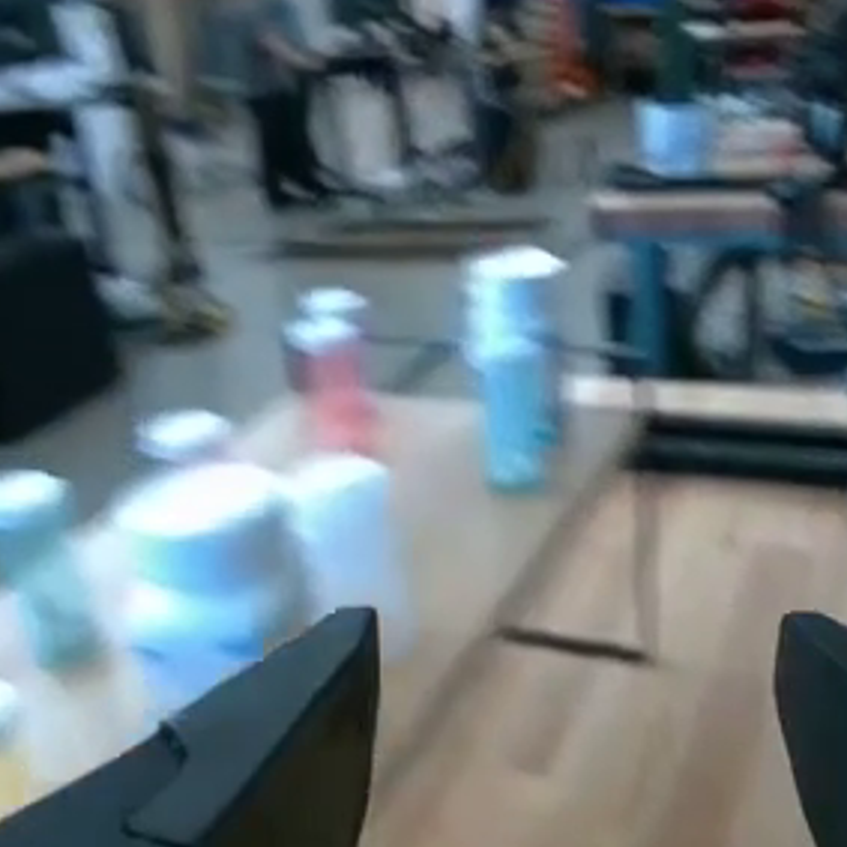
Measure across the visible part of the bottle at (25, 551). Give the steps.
Actual size ≈ 6.8 cm
Endpoints: (8, 474), (52, 670)
Apparent size = √((52 − 8)² + (670 − 474)²) = 201 px
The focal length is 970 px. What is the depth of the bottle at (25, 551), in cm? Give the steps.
Depth = focal length × actual size ÷ apparent size = 970 × 6.8 ÷ 201 = 32.8 cm
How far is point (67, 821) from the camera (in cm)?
6.1
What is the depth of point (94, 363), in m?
3.34
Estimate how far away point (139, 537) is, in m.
0.23
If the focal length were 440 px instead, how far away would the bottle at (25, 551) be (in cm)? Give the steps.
Depth = focal length × actual size ÷ apparent size = 440 × 6.8 ÷ 201 = 14.9 cm
